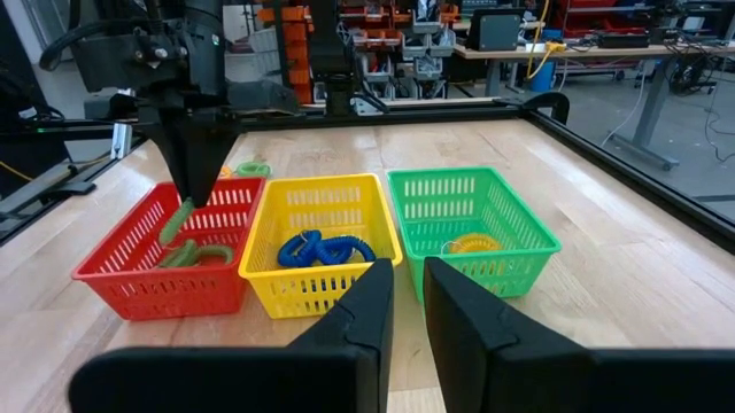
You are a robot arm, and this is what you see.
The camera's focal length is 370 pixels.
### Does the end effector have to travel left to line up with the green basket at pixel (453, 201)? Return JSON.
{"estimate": false}

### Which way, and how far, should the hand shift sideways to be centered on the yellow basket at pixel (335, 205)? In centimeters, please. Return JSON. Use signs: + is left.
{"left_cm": 4.7}

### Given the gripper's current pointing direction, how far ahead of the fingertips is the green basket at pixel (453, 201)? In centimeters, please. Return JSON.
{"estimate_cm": 27.3}

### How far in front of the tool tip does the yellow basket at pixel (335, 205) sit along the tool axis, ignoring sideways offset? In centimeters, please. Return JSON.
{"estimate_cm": 26.1}

